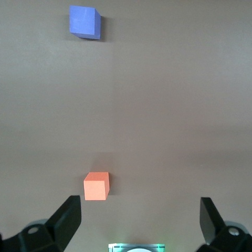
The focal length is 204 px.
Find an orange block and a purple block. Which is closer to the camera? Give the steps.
Orange block: pixel (96, 186), depth: about 58.5 cm
Purple block: pixel (84, 22), depth: about 48.3 cm
Comparison: 48.3 < 58.5
Closer: purple block
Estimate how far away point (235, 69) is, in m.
0.581
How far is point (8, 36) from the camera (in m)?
0.539
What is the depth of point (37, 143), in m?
0.609
